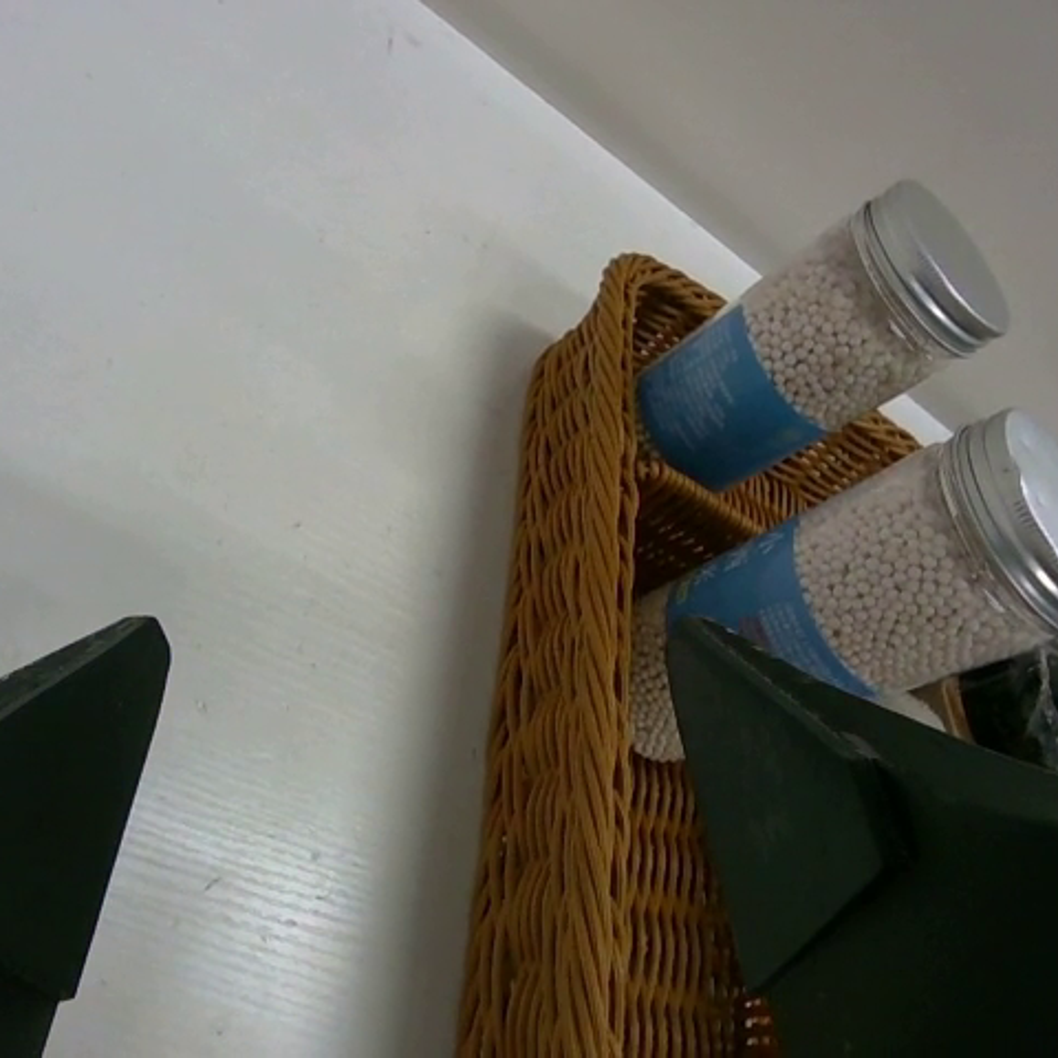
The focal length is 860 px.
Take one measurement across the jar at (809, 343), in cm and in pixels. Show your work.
True size ≈ 5.6 cm
Edges: (765, 276), (858, 415)
Size in pixels = √((858 - 765)² + (415 - 276)²) = 167 px
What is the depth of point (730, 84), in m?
0.52
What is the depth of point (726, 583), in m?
0.26
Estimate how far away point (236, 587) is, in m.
0.26
